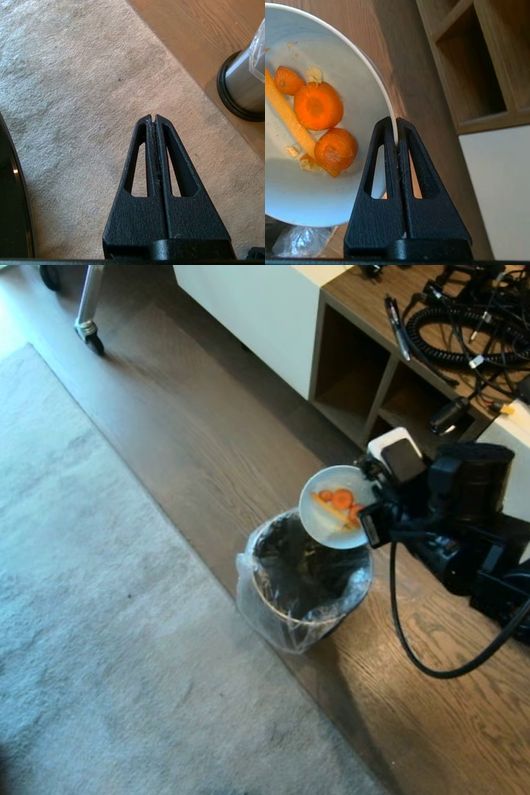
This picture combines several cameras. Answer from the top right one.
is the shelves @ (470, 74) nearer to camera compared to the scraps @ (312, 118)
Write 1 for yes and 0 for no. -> 0
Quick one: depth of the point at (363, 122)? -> 16.4 cm
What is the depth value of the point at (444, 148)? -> 60.9 cm
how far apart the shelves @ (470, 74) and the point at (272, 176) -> 43.2 cm
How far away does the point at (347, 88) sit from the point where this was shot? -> 15.6 cm
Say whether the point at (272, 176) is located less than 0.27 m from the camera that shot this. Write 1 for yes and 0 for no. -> 1
